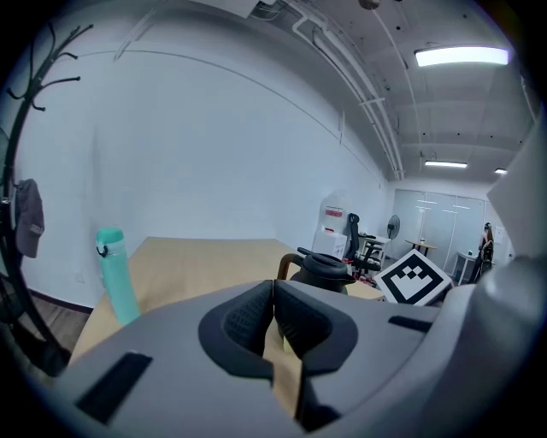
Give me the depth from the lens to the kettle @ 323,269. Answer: 243 mm from the camera.
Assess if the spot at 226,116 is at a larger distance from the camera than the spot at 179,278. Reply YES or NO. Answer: YES
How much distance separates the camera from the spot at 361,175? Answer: It's roughly 2082 mm from the lens.
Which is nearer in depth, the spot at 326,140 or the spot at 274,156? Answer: It's the spot at 274,156.
